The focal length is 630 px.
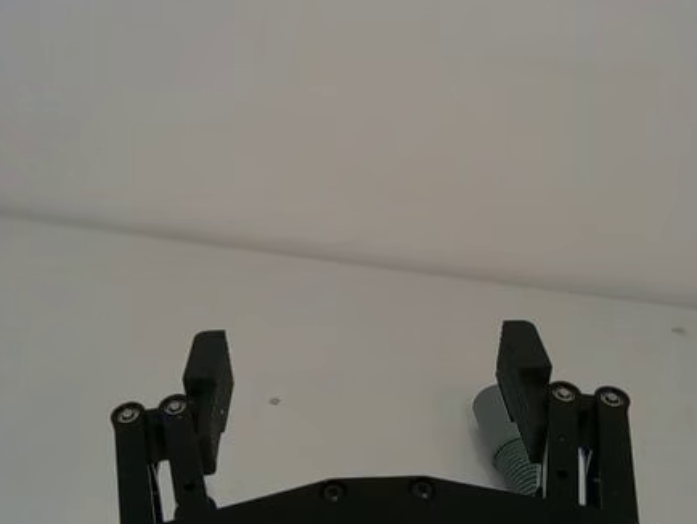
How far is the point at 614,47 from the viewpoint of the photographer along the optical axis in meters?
0.374

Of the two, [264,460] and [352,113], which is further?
[352,113]

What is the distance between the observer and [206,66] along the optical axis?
43.8cm

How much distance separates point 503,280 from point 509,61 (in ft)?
0.525

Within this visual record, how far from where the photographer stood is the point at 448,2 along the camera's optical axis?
382mm

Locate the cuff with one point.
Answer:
(493, 421)

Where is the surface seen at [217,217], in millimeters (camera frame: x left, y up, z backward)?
(104, 35, -502)

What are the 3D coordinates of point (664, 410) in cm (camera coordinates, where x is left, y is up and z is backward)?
(-17.7, -8.4, -35.4)

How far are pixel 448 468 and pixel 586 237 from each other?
8.27 inches

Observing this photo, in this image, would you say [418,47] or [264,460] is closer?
[264,460]

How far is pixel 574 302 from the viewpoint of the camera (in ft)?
1.444

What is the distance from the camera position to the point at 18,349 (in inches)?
14.94

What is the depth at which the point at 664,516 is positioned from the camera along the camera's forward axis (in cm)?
29.5

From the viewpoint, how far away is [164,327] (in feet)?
1.335

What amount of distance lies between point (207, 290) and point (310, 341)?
9.4 centimetres

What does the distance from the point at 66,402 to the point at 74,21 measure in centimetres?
26.6

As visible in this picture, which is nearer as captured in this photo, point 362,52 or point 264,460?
point 264,460

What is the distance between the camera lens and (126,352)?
383 millimetres
